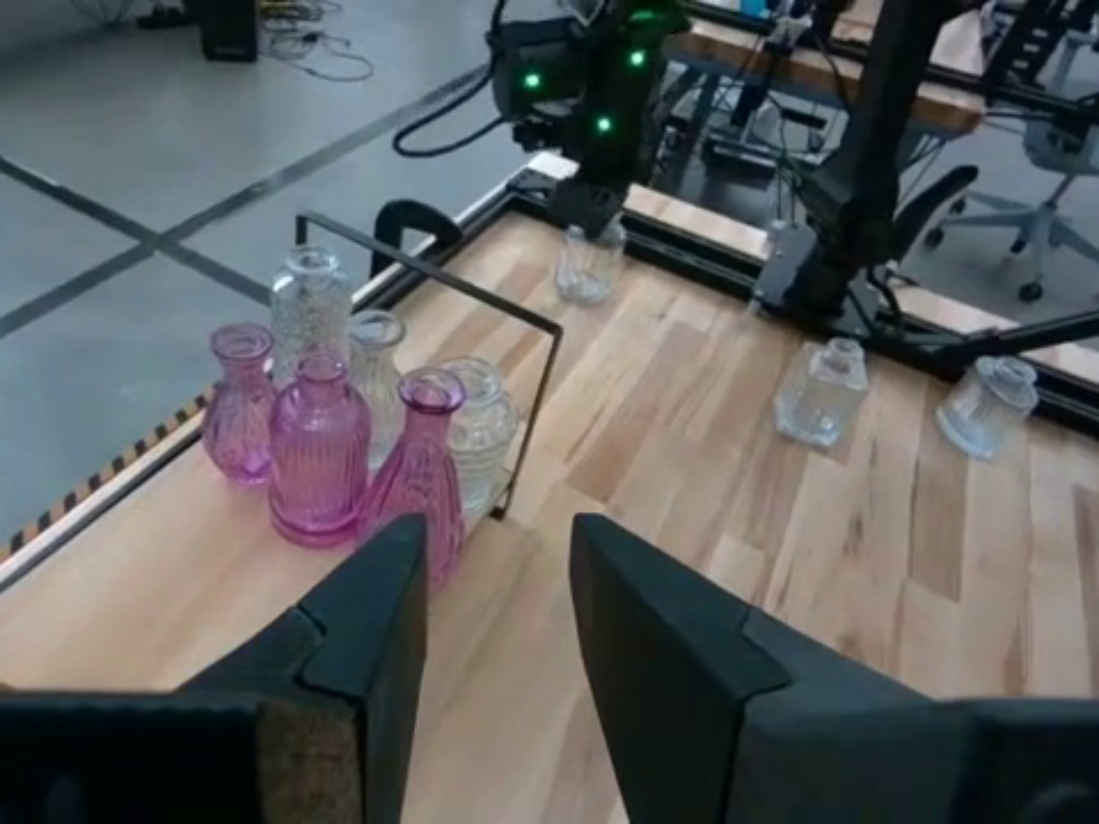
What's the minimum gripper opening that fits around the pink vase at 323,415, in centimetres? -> It measures about 5.5 cm.
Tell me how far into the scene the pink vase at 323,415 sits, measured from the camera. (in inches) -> It's 16.6 in away.
